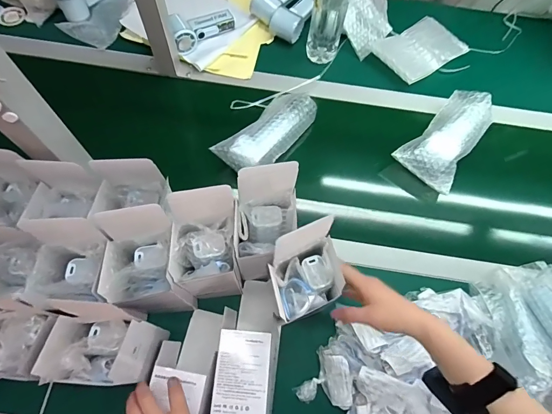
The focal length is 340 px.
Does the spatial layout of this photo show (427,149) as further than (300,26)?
No

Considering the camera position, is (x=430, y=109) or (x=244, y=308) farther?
(x=430, y=109)

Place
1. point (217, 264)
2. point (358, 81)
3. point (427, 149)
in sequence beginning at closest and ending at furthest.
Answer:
1. point (217, 264)
2. point (427, 149)
3. point (358, 81)

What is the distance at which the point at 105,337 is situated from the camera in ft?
1.19

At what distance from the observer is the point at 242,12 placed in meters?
0.79

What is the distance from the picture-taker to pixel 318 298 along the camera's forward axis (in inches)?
16.23

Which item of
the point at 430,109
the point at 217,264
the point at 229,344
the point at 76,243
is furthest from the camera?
the point at 430,109

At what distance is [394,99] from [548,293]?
1.422 feet

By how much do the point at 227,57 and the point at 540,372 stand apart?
2.463 feet

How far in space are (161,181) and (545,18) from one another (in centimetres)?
95.5

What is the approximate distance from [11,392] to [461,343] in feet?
1.94

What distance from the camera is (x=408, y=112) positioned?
711 millimetres

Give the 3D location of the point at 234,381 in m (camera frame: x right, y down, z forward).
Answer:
(-0.055, 0.231, 0.447)

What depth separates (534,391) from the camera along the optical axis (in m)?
0.42

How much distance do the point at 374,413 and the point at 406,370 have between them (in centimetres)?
7.6

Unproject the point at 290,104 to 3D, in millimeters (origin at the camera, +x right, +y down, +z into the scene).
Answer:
(27, -189, 645)

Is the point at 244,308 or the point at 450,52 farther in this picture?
the point at 450,52

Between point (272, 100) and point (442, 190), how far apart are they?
364 millimetres

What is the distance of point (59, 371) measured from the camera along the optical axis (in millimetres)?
355

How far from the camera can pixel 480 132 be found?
658 millimetres

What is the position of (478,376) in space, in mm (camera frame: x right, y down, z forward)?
(211, 177, 359)

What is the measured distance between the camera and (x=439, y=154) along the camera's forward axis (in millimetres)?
623

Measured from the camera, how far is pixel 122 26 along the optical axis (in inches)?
29.53
